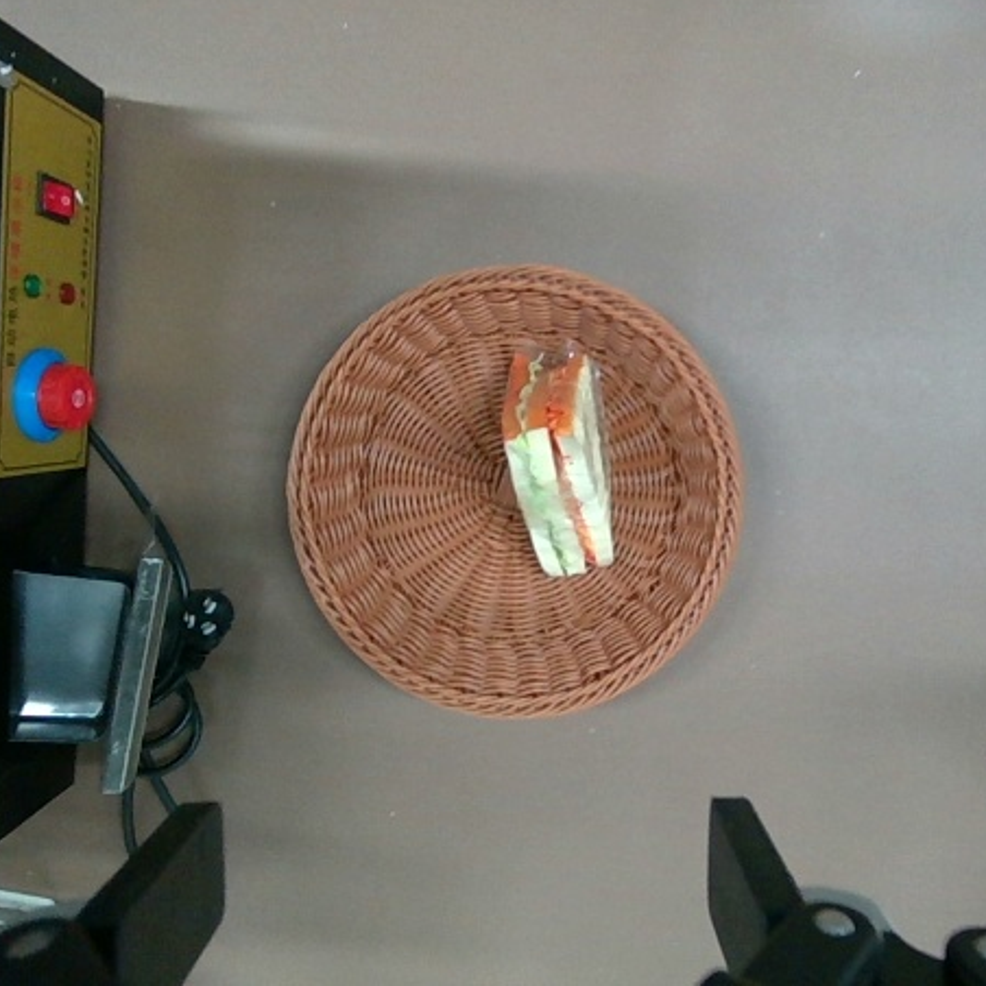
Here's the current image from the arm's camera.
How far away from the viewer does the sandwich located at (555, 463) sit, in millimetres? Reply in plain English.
The estimated depth of the sandwich located at (555, 463) from the camera is 484 millimetres.
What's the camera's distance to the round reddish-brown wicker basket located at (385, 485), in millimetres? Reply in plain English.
Measured from the camera, the round reddish-brown wicker basket located at (385, 485) is 581 millimetres away.
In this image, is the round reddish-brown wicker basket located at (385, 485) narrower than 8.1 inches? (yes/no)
no
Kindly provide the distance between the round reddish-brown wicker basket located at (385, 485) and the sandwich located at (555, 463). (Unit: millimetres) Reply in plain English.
The direct distance between the round reddish-brown wicker basket located at (385, 485) and the sandwich located at (555, 463) works out to 155 millimetres.
